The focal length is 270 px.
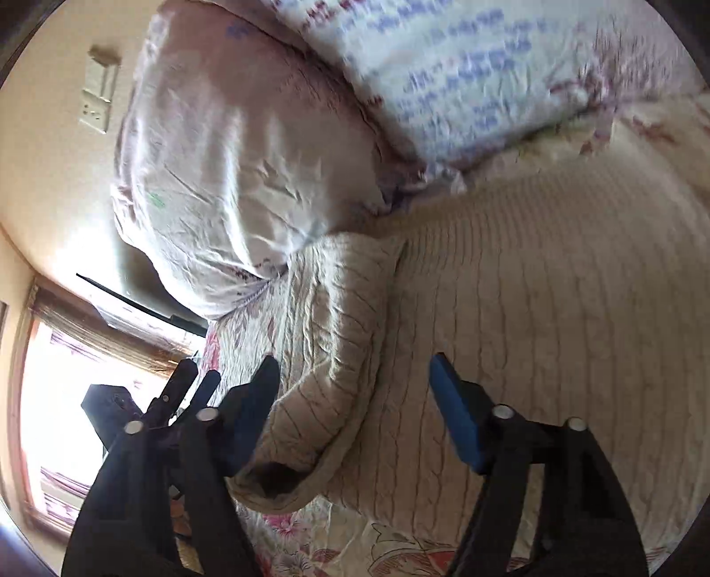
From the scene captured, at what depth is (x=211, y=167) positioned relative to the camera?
208 mm

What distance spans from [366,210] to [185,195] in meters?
0.19

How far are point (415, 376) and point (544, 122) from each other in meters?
0.21

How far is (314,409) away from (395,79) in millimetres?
223

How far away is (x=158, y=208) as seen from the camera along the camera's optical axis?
25.1 centimetres

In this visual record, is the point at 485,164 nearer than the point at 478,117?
No

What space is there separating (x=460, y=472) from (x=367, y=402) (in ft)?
0.24

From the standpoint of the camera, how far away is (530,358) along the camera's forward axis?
0.362 feet

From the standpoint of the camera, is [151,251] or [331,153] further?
[151,251]

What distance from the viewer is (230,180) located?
21.7 cm

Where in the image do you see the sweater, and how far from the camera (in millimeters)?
(555, 320), 107 millimeters

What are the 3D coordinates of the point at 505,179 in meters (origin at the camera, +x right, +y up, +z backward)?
(0.114, 0.082, -0.173)

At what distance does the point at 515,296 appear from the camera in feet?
0.43

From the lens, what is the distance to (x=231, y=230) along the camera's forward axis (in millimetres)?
266

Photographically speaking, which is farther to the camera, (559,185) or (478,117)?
(478,117)

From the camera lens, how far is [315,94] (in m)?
0.18

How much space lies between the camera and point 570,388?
0.290ft

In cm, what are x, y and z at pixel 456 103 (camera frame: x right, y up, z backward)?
(7.2, 13.1, -15.2)

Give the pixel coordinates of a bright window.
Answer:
(67,400)
